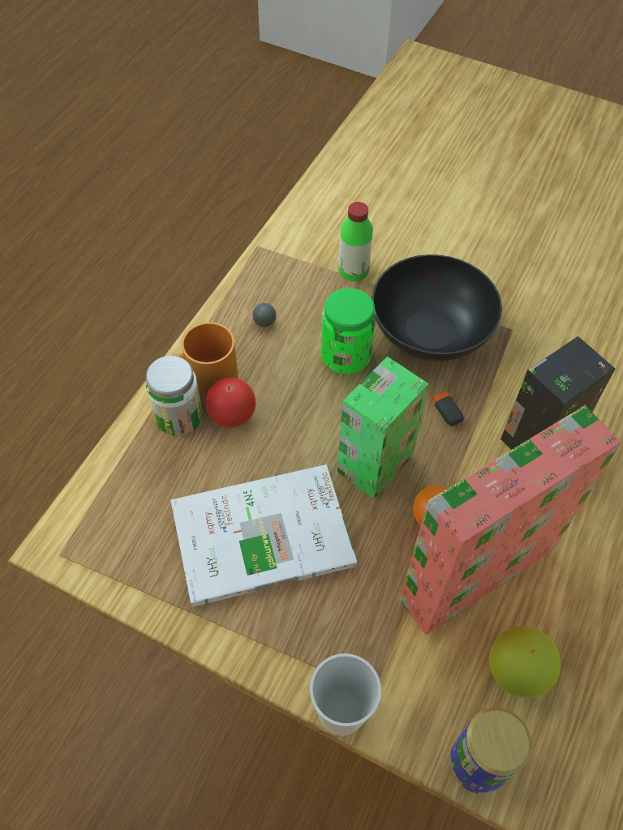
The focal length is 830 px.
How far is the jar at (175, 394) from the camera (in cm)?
110.1
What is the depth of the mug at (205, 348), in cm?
117.0
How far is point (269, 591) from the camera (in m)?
1.05
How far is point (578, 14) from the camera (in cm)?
310.8
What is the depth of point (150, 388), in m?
1.09
